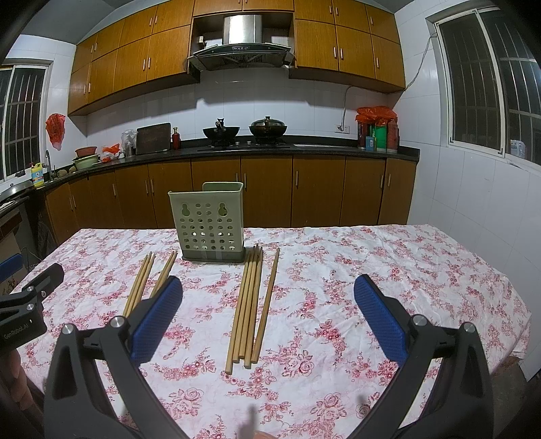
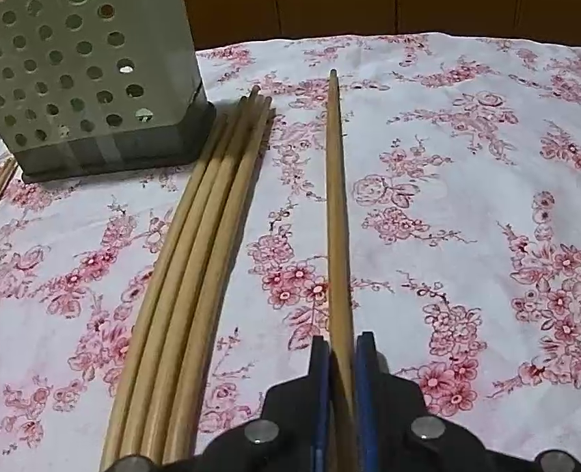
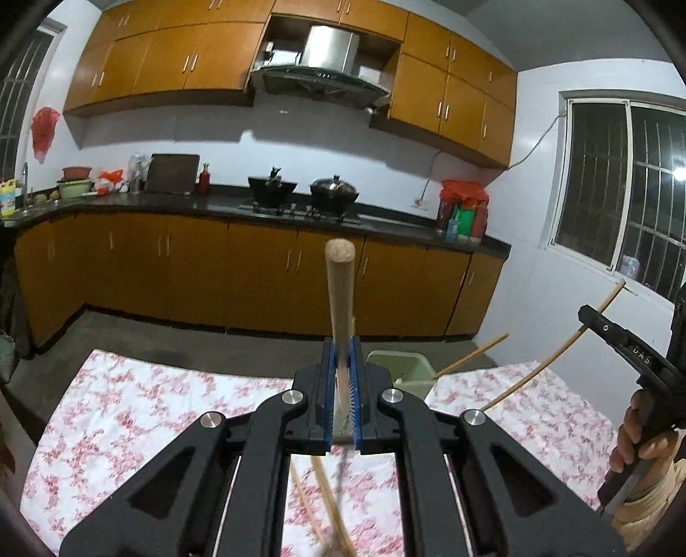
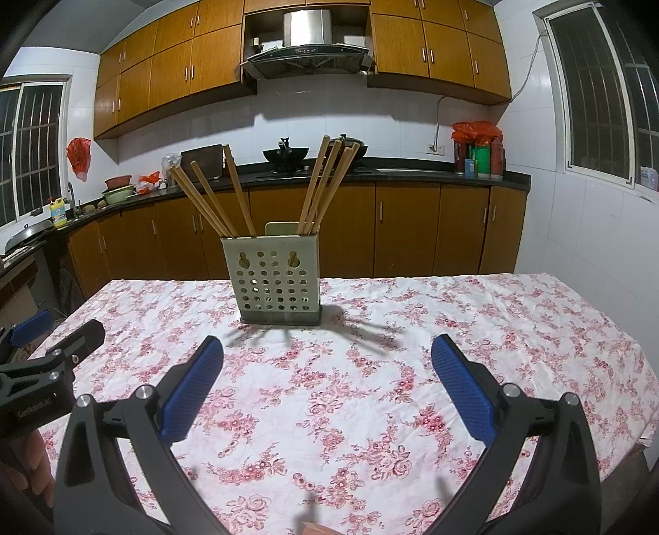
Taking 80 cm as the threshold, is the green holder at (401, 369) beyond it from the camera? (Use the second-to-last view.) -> No.
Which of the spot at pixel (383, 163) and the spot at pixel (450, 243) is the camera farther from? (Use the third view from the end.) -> spot at pixel (383, 163)
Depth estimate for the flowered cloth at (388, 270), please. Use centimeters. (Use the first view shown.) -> 35.5
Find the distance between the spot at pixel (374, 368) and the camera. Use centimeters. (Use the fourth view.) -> 29.2
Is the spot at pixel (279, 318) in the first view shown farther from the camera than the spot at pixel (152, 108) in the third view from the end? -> Yes.
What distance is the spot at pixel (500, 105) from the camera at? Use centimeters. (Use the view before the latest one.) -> 151.1
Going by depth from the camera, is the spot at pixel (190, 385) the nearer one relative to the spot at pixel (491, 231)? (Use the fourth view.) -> Yes.
